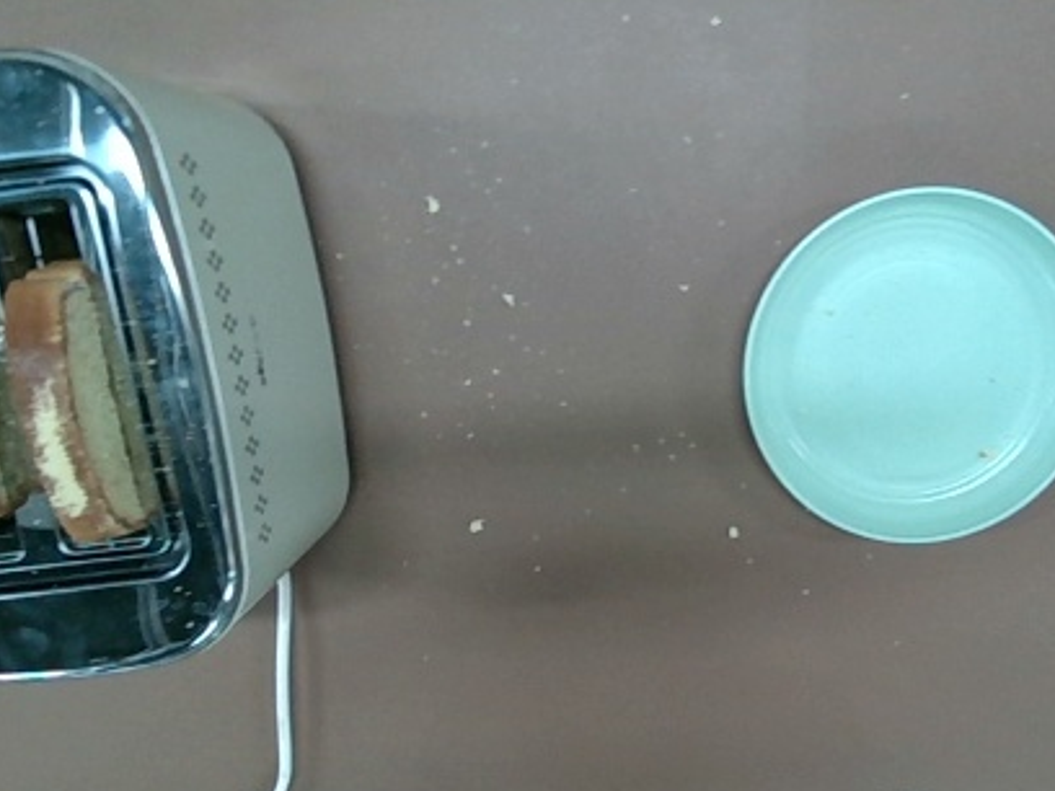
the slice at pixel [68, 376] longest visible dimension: 10.0cm
